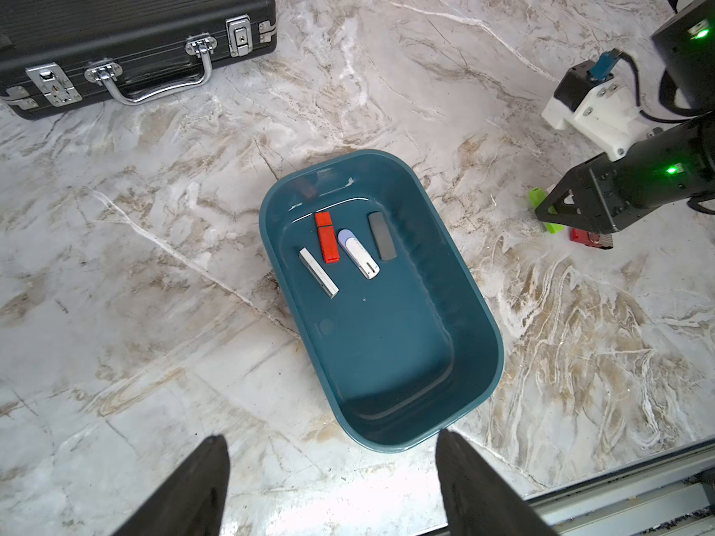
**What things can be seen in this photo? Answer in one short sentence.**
A black briefcase, a teal bin with four small stick-shaped items in it, a robot arm, and small green and red items lie on or above a marbled surface, with dark gripper fingers at the bottom edge.

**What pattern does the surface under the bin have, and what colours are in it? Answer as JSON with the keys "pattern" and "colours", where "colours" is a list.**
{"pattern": "marbled with veins", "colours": ["white", "grey", "brown"]}

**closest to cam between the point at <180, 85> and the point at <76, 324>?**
The point at <76, 324> is nearer.

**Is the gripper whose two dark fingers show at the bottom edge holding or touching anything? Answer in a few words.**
No, nothing visible between its fingers.

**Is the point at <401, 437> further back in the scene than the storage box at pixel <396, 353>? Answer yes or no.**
No

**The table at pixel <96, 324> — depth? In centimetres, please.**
Roughly 26.1 centimeters.

